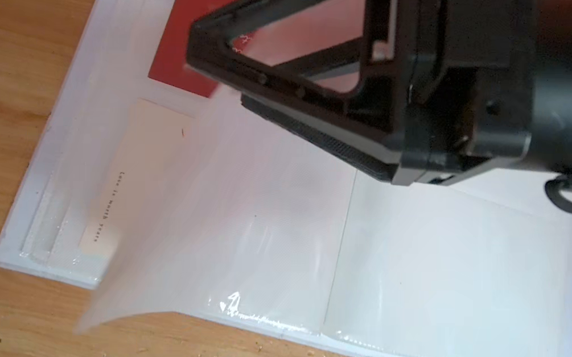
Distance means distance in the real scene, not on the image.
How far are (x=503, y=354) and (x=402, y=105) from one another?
254 millimetres

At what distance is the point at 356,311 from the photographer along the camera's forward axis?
0.887 ft

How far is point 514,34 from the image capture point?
0.346ft

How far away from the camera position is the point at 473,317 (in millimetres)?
284

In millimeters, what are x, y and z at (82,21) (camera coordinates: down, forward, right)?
(-105, 273, -144)

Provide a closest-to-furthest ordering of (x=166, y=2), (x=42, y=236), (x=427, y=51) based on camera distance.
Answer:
(x=427, y=51)
(x=42, y=236)
(x=166, y=2)

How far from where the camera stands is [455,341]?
279mm

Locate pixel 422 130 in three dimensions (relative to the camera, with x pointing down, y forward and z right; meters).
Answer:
(-0.014, 0.118, 0.043)

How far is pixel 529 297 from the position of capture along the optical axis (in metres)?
0.293

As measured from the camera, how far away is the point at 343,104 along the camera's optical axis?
0.420 ft

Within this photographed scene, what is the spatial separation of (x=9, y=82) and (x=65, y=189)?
0.259 ft

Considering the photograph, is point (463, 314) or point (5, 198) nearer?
point (5, 198)

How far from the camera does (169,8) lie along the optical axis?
0.281 m

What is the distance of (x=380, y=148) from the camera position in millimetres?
119

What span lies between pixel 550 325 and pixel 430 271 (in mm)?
105

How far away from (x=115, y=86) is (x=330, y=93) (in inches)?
7.66

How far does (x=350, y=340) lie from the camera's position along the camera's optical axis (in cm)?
26.8

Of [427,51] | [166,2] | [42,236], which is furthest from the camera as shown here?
[166,2]

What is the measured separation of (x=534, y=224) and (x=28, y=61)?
0.392 m

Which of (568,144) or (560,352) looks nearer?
(568,144)

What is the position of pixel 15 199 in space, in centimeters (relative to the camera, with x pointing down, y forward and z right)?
(1.3, 25.0, -17.4)

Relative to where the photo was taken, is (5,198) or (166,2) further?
(166,2)

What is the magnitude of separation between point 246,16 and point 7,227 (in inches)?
8.25
